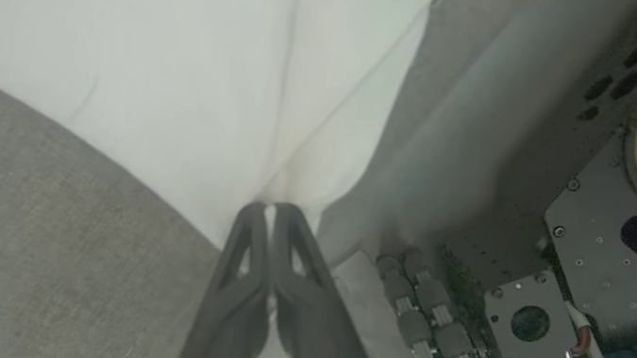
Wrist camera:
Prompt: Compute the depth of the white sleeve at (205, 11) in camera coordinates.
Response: 11.1 cm

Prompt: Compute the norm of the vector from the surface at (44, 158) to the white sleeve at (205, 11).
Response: 5.3 cm

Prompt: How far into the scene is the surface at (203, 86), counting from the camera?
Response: 11.6 cm

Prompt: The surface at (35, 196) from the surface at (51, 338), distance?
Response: 4.0 cm

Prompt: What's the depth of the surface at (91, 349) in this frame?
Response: 12.3 cm

